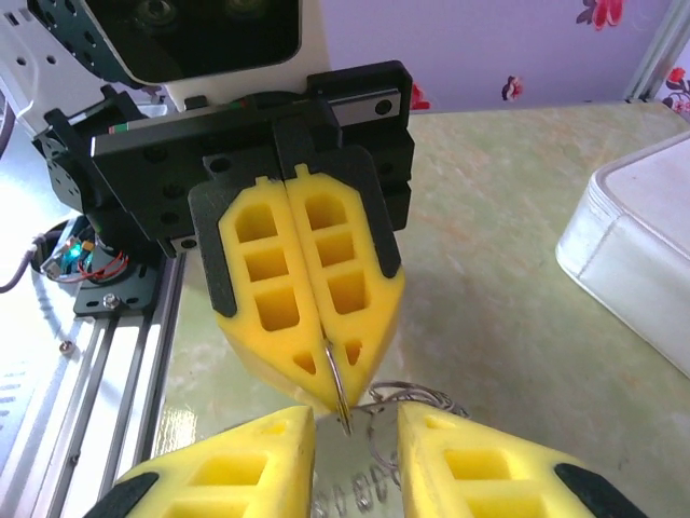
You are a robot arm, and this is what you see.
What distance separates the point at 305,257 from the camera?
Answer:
0.111 m from the camera.
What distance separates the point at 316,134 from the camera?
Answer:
0.127 m from the camera.
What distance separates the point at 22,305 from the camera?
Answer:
0.384 m from the camera.
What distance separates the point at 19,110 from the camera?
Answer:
0.307 m from the camera.
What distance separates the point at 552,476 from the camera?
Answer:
0.061 m from the camera.
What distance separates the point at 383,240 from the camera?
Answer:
0.115 m from the camera.
